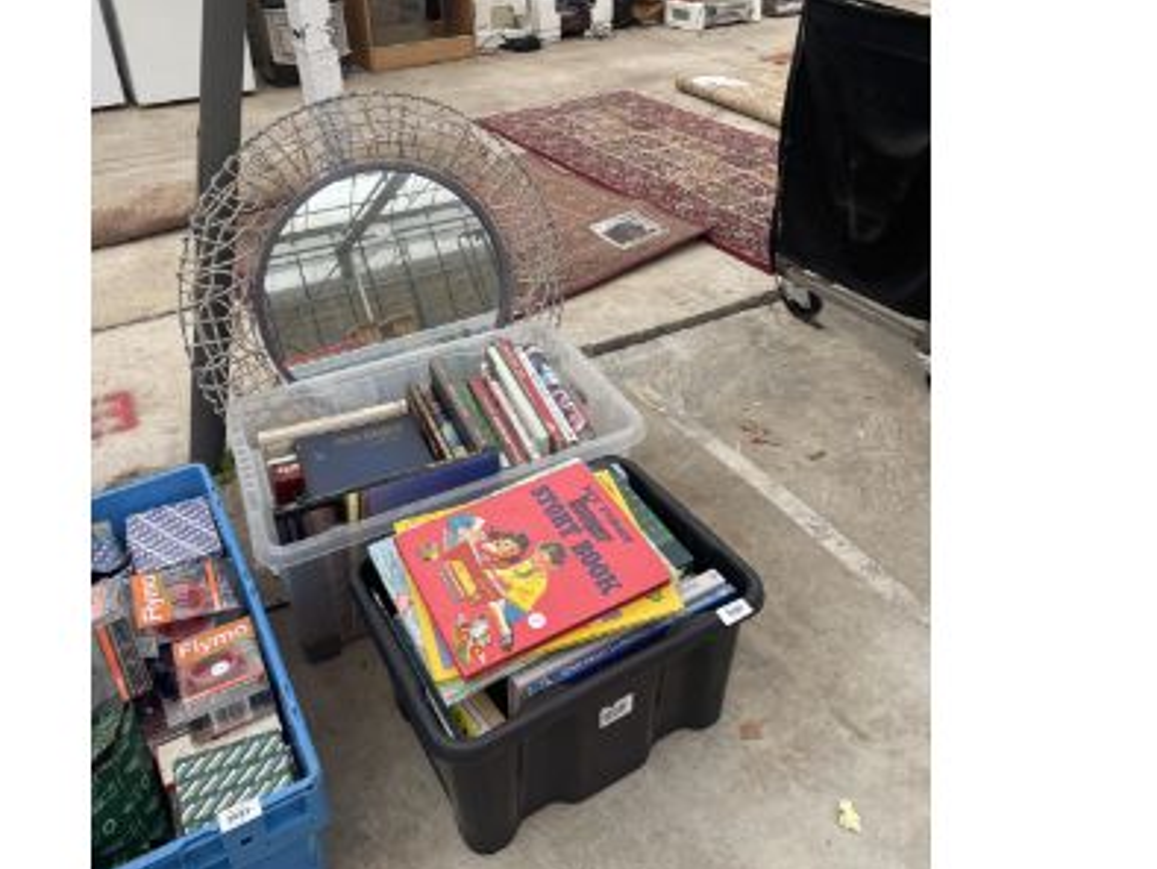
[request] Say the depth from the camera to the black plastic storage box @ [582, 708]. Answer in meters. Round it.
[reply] It's roughly 1.12 meters from the lens.
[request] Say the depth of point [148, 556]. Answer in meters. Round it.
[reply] It's roughly 1.29 meters from the lens.
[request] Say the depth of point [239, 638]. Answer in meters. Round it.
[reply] It's roughly 1.18 meters from the lens.
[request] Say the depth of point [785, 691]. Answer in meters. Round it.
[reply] It's roughly 1.36 meters from the lens.
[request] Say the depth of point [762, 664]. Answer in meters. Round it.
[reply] It's roughly 1.40 meters from the lens.
